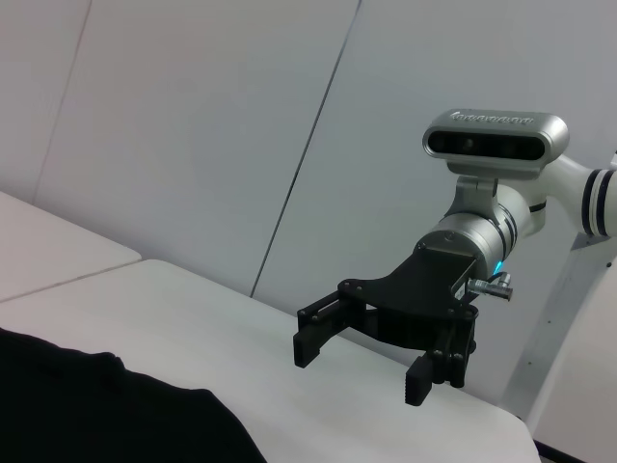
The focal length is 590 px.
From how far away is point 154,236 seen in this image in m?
0.895

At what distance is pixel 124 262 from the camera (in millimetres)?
810

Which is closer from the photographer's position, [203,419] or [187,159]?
[203,419]

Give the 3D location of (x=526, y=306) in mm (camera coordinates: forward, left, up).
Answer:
(817, -310, -99)

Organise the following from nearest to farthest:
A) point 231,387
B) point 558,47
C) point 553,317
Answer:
1. point 231,387
2. point 558,47
3. point 553,317

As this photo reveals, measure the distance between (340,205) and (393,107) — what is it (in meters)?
0.155

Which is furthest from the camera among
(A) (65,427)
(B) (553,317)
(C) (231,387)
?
(B) (553,317)

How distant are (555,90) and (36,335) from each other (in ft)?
2.232

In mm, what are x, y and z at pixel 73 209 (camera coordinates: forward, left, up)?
(907, 350, 38)

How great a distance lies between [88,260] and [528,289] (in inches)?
23.31

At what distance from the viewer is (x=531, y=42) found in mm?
772

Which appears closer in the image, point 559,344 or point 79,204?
point 79,204

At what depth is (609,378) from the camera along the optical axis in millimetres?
2242

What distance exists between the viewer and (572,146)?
78.1cm

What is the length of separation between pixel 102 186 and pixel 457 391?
59.7 centimetres

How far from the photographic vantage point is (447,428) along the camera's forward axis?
0.680 m

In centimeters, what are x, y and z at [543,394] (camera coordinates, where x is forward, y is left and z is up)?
(204.4, -83.1, -55.3)

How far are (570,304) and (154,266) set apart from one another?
5.135 feet

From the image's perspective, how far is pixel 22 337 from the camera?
0.504m

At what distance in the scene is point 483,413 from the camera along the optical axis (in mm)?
771

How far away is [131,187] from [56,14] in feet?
0.886

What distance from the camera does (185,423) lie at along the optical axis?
1.563 ft

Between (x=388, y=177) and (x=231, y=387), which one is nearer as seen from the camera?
(x=231, y=387)
